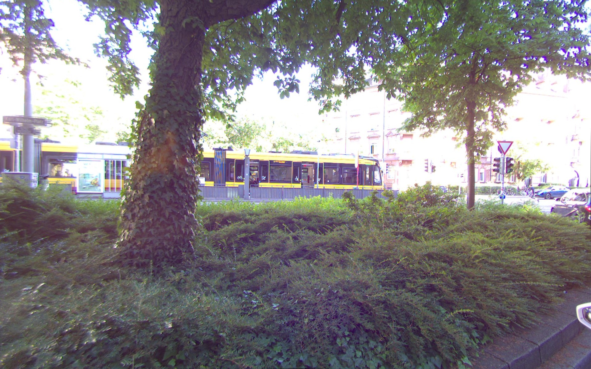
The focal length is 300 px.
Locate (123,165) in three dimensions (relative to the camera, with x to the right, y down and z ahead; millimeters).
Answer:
(-1869, -219, 3252)

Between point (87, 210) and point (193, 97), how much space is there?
3444mm

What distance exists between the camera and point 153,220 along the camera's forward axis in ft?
10.9

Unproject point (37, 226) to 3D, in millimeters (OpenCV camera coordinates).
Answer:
(-3976, 580, 4626)

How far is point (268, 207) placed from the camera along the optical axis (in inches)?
254

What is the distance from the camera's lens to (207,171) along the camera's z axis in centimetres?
2101

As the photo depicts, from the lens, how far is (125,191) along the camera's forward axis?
10.7 feet

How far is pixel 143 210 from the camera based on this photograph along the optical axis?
3.23 meters

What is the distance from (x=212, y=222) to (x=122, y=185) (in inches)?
103

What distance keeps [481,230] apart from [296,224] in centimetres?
323

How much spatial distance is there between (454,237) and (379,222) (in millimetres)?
1168

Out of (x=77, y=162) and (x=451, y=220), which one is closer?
(x=451, y=220)

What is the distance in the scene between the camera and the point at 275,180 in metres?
22.1

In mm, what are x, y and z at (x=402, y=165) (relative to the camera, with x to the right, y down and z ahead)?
(15578, -3003, 44944)

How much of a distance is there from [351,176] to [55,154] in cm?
2071

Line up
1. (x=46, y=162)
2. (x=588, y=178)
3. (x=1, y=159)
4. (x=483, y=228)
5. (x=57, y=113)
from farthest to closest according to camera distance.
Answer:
(x=588, y=178) > (x=57, y=113) > (x=1, y=159) > (x=46, y=162) > (x=483, y=228)

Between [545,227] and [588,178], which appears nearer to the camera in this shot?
[545,227]

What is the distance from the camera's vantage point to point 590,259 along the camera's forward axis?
4.58 m

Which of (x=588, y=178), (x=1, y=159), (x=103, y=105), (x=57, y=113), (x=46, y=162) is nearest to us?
(x=46, y=162)

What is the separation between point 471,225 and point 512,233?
61 cm

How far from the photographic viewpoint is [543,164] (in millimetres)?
41997

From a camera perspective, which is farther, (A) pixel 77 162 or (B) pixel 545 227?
(A) pixel 77 162

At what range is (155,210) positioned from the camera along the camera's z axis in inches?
131
